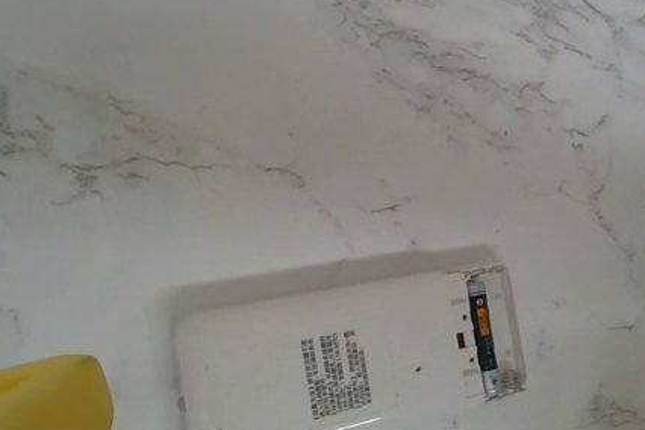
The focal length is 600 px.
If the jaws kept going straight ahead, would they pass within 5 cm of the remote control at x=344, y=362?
no
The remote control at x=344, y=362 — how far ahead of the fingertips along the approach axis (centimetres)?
7.6
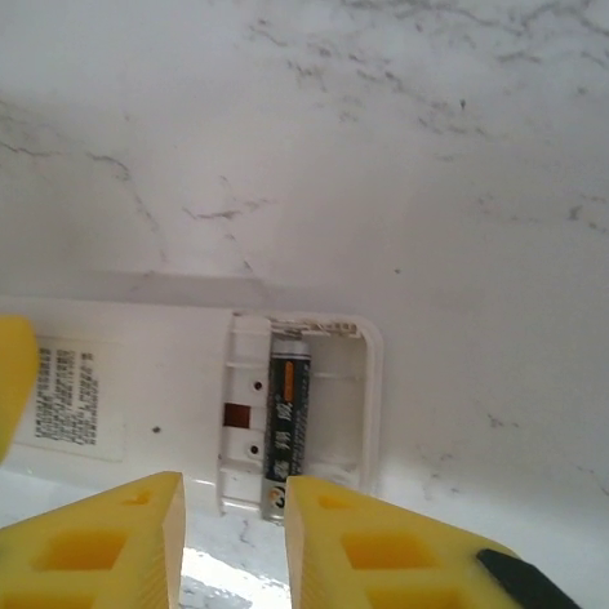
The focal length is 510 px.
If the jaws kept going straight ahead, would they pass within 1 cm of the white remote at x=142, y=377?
no
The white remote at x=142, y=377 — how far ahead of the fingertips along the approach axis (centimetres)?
4.3
